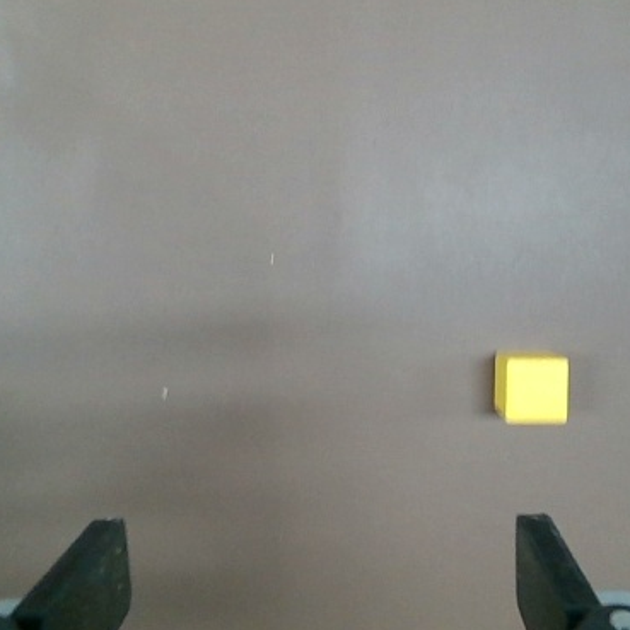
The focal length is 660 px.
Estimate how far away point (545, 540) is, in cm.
13.4
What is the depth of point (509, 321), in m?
0.58
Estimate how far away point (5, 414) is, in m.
0.58
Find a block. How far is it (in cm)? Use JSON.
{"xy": [530, 378], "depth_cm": 53.5}
